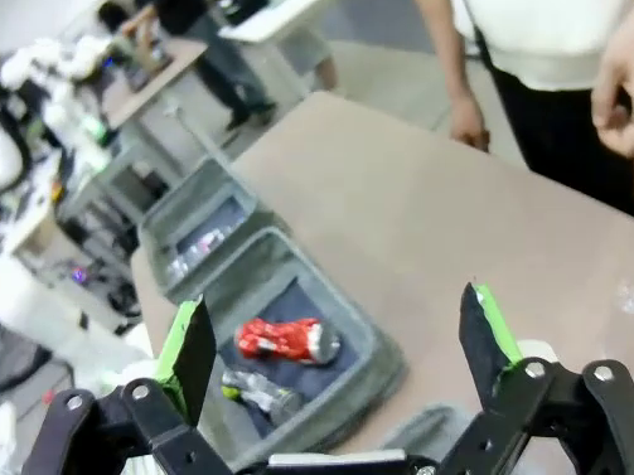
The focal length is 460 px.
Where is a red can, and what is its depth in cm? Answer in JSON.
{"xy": [288, 340], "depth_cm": 53.2}
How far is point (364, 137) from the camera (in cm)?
83.1
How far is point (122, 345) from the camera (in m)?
0.90
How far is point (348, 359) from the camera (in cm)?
51.6
